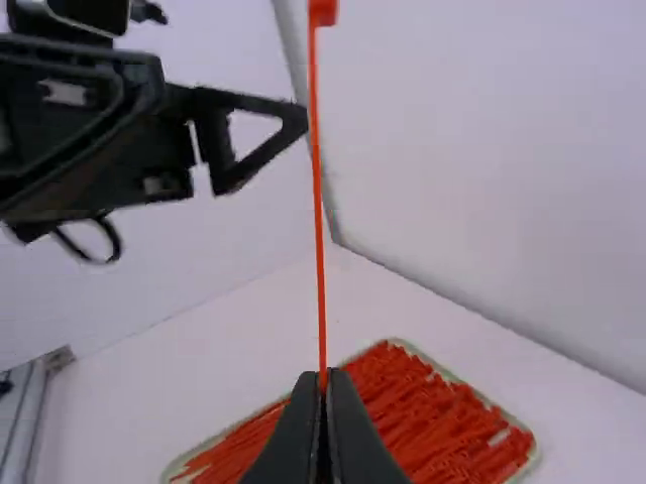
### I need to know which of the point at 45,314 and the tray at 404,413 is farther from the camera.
point at 45,314

